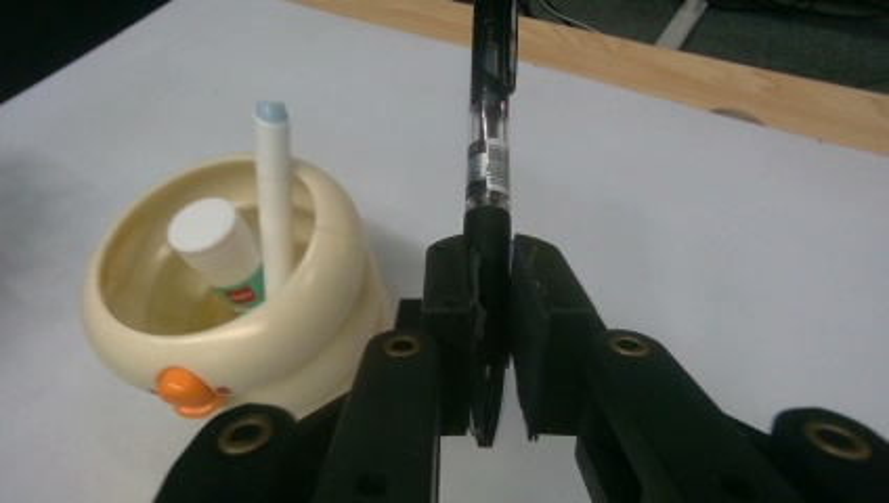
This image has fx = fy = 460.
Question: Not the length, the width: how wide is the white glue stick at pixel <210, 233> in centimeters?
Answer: 2.4

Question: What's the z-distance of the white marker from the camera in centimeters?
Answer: 16.6

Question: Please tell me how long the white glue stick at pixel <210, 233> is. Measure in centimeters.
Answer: 4.1

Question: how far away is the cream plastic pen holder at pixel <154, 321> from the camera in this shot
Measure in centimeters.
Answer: 17.3

